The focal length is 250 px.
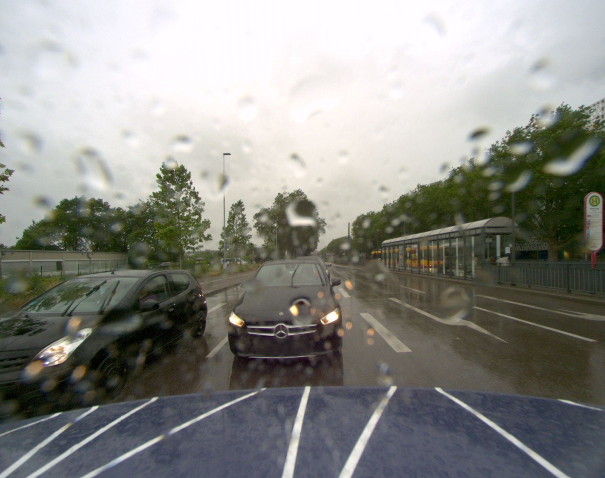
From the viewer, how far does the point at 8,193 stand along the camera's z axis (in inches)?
332

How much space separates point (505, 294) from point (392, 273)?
516 inches

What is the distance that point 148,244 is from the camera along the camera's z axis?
186ft

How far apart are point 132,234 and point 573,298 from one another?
209 feet

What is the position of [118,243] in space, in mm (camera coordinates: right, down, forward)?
(-40429, 1068, 57192)

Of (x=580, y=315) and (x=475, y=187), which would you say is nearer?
(x=580, y=315)

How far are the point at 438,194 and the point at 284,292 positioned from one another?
5486 centimetres

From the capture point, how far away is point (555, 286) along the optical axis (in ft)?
27.0

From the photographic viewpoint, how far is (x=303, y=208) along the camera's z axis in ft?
220

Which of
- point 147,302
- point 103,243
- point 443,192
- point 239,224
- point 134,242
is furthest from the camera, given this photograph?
point 103,243

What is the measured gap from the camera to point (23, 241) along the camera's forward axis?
58.3 m

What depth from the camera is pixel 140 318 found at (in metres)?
3.78

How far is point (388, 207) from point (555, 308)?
5995 centimetres

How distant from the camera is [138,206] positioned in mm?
58808

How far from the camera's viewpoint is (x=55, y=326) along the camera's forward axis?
2921 millimetres

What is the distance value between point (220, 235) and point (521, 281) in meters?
27.9

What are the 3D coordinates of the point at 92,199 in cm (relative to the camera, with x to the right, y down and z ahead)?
(-4715, -858, 5914)

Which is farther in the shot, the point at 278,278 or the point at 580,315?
the point at 580,315

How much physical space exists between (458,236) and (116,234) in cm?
6597

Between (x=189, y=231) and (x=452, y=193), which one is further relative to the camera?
(x=452, y=193)

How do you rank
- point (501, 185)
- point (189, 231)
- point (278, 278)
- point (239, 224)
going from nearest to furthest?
point (278, 278), point (189, 231), point (239, 224), point (501, 185)

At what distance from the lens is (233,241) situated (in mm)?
30519

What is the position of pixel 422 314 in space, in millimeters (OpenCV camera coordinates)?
(3382, 2118, 6938)
